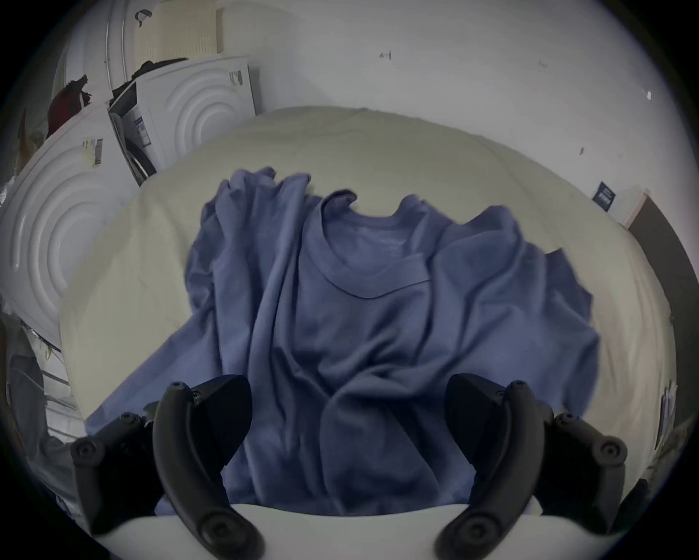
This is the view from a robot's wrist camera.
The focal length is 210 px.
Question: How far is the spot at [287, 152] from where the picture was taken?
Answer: ~30.4 cm

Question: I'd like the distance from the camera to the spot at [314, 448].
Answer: ~8.4 cm

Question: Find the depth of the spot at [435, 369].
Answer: ~9.9 cm

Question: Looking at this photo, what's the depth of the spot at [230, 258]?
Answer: ~12.9 cm

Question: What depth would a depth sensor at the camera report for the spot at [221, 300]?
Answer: ~11.8 cm

